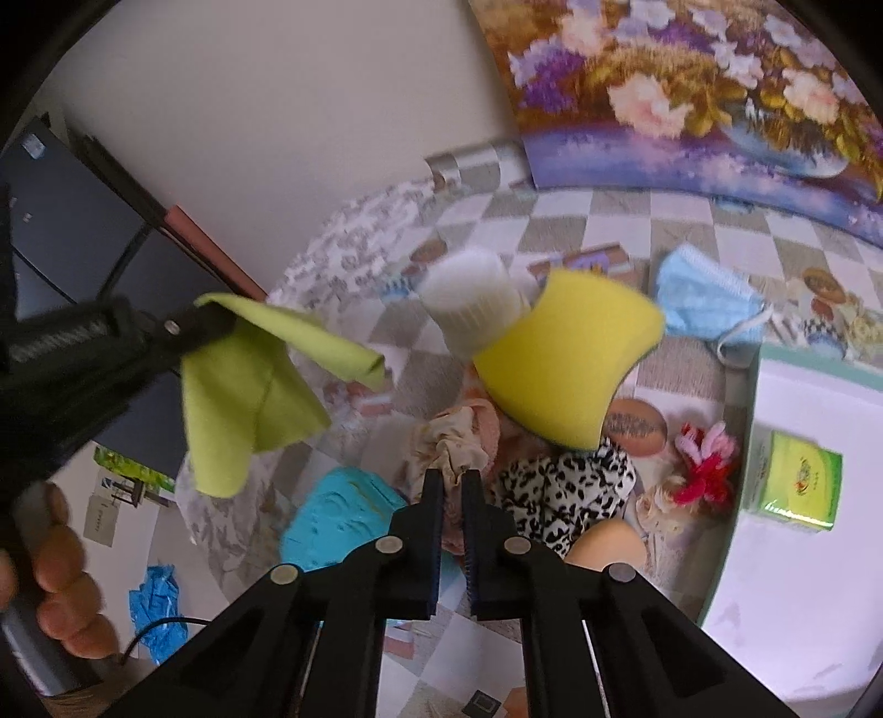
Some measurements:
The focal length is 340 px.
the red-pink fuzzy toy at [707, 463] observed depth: 144 mm.
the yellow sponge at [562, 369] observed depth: 153 mm.
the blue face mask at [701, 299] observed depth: 179 mm.
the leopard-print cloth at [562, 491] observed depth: 150 mm.
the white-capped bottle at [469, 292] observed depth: 168 mm.
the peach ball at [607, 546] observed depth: 141 mm.
